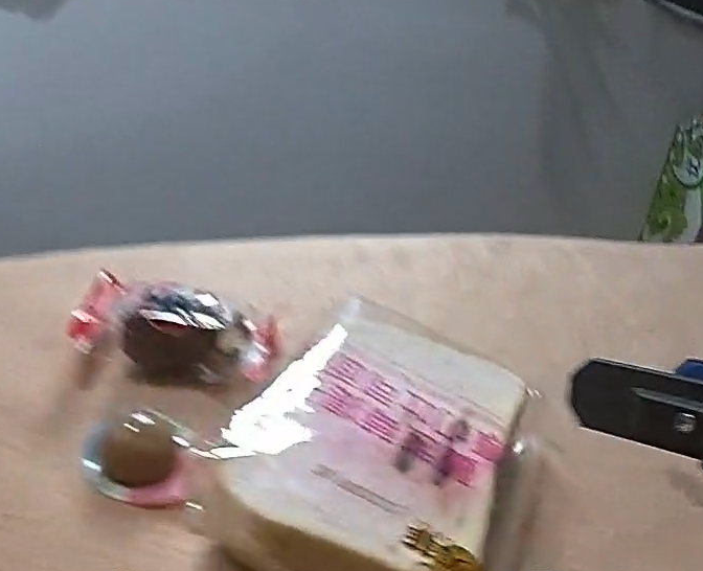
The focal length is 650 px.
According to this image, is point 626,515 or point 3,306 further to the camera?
point 3,306

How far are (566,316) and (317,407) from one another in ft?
0.63

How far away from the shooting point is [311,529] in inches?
6.22

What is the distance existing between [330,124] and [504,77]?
239 mm

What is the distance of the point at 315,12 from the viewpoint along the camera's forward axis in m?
0.69

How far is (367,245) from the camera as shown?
0.37 meters

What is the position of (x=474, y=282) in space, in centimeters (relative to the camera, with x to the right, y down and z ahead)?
(6.7, -0.2, 34.9)

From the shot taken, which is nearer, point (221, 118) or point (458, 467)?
point (458, 467)

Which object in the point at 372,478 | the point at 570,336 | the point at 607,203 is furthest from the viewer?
the point at 607,203

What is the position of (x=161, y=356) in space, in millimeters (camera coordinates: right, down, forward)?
(-74, 26, 242)

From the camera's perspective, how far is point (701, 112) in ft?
3.00

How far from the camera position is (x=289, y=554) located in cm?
16.2

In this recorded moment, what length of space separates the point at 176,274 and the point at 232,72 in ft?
1.48

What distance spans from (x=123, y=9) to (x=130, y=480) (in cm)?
58.8

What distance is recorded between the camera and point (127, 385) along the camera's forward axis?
243 millimetres

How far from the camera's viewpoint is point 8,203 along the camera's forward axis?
0.68 m

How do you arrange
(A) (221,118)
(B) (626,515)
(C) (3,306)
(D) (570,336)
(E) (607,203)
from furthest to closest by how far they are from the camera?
(E) (607,203)
(A) (221,118)
(D) (570,336)
(C) (3,306)
(B) (626,515)

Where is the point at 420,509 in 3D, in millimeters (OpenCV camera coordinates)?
(19, 60, 164)

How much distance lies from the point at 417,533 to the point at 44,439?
0.14 metres

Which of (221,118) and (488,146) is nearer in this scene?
(221,118)

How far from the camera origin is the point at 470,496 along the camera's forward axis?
17.6 cm

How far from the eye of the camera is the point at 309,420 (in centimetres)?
18.5

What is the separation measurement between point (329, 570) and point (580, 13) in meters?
0.83
